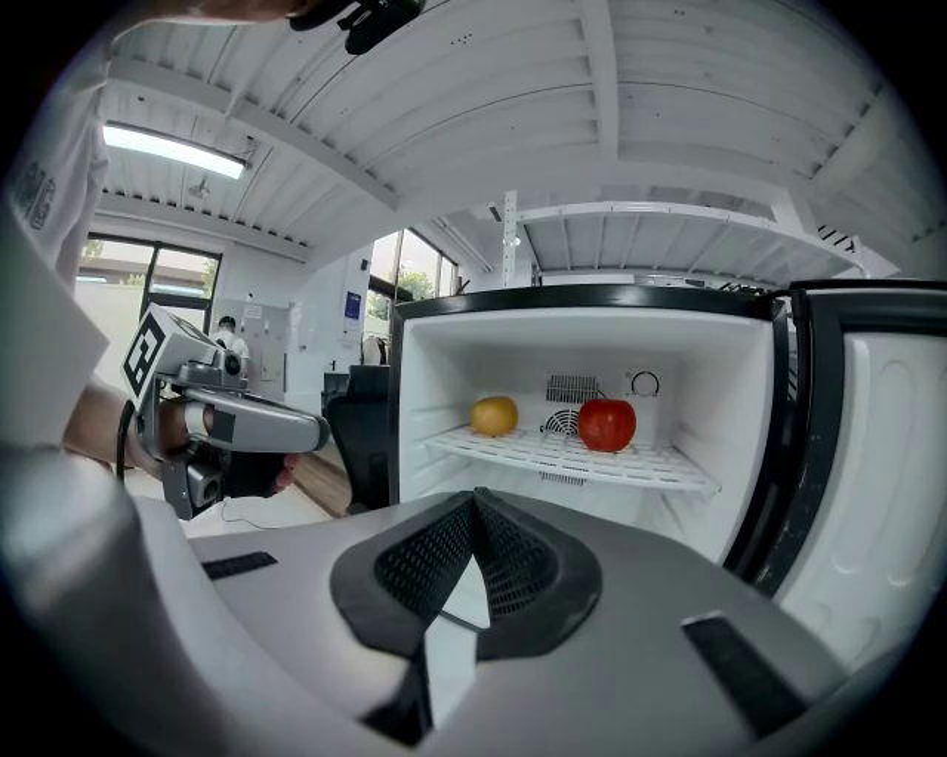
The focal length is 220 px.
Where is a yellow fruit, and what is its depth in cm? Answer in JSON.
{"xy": [494, 416], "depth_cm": 31.2}
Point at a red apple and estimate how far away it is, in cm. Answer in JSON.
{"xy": [605, 425], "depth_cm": 24.9}
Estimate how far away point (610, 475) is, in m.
0.20
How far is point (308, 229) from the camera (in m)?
2.06
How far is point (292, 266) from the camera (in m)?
2.35
